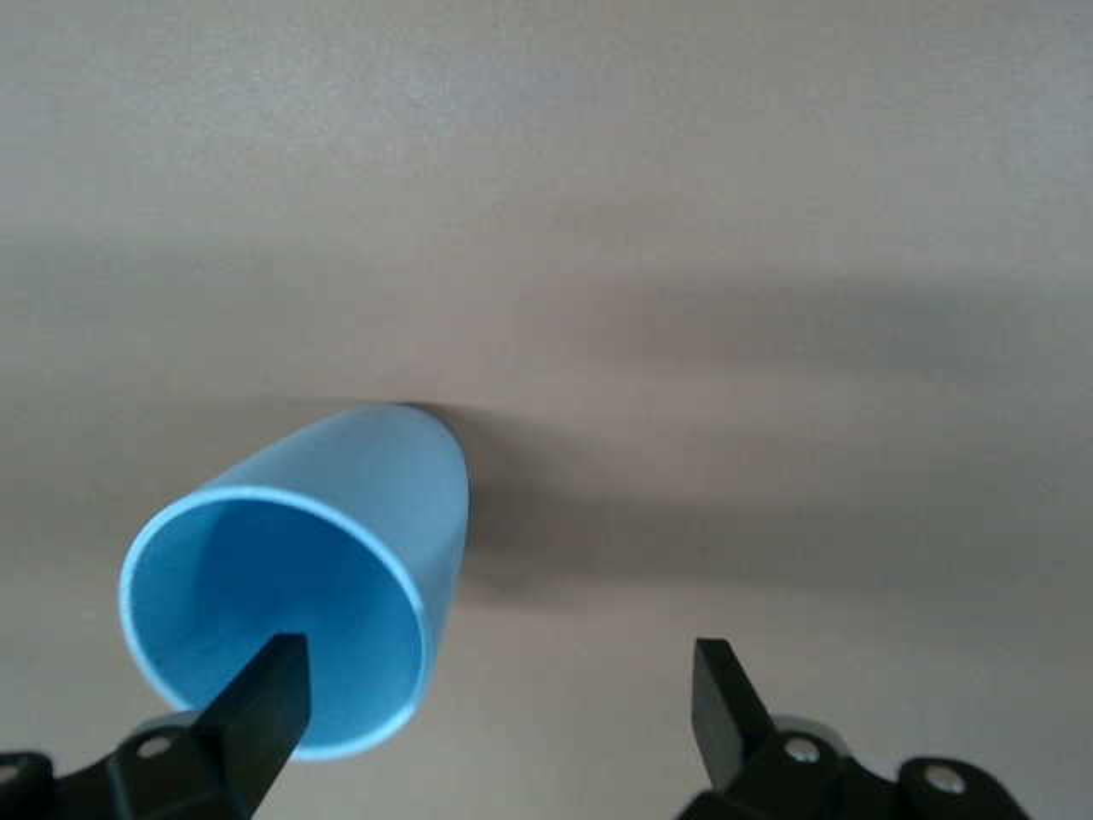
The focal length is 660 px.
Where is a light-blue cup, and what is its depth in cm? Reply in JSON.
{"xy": [328, 538], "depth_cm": 24.3}
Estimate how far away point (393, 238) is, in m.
0.23
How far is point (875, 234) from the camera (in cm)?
22.1
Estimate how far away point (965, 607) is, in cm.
26.3
